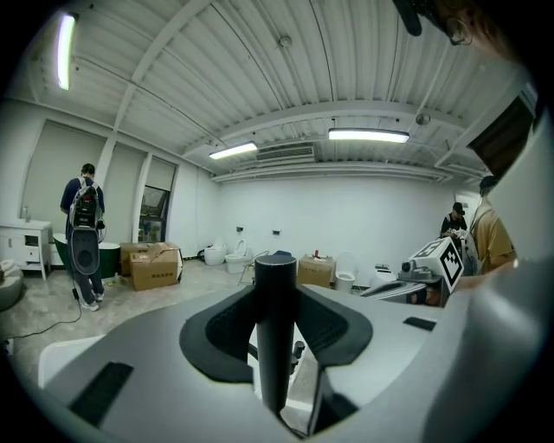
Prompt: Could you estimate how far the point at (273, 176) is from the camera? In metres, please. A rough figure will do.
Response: 3.4

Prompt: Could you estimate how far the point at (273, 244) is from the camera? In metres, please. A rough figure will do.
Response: 3.3

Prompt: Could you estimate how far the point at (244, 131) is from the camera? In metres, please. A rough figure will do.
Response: 1.9

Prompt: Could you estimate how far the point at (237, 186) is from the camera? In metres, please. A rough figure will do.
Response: 3.9

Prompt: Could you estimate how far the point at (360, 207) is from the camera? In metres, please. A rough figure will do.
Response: 2.5

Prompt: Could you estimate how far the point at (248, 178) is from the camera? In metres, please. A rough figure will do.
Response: 3.7

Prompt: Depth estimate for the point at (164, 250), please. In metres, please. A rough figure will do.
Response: 1.7

